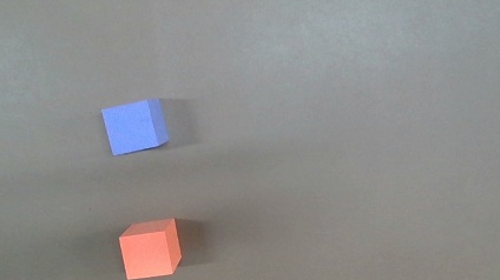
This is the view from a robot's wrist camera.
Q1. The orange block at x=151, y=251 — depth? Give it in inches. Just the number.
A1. 23.8

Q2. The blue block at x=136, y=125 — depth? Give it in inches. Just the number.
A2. 22.5

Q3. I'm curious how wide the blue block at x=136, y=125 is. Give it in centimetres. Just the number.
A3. 7.2

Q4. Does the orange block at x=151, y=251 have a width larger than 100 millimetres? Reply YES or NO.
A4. NO

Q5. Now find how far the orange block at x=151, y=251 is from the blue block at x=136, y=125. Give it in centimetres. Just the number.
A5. 17.0

